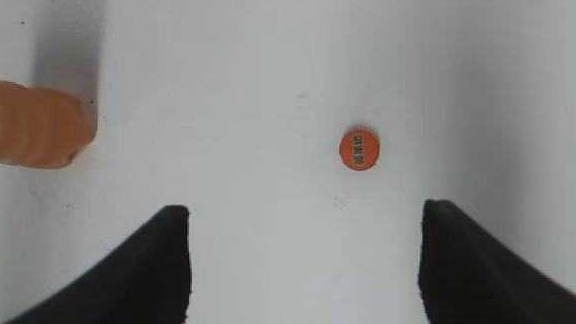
Am I to the right of the orange cap, meaning I should slide left? no
Am I to the right of the bottle, meaning I should slide left? yes
Quick check: fingertips to the orange cap, along the approach axis, how far (centimeters)? Round it. Tell me briefly. Around 21 cm to go.
How much farther forward along the approach axis is the bottle than the fingertips (centimeters)? Round it. Tell me briefly. 23 cm along the approach axis.
